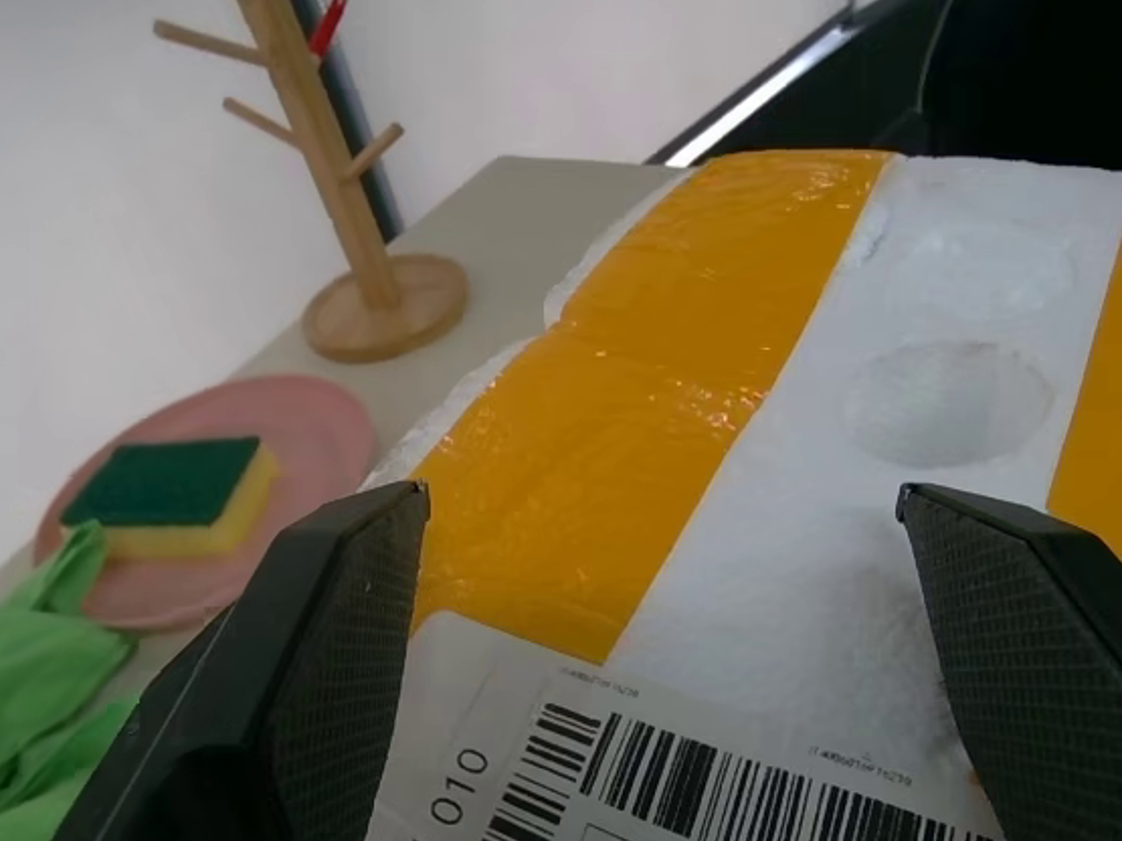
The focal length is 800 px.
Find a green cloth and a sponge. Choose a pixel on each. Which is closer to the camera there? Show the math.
Green cloth: pixel (5, 688), depth ≈ 35.0 cm
Sponge: pixel (170, 490), depth ≈ 43.8 cm
Compare the depths: 35.0 < 43.8
Answer: green cloth
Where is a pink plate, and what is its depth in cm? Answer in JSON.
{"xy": [332, 435], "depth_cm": 47.3}
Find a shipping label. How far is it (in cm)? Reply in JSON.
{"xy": [716, 807], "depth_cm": 9.3}
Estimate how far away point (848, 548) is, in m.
0.112
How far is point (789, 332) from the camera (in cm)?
14.9
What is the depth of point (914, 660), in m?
0.102
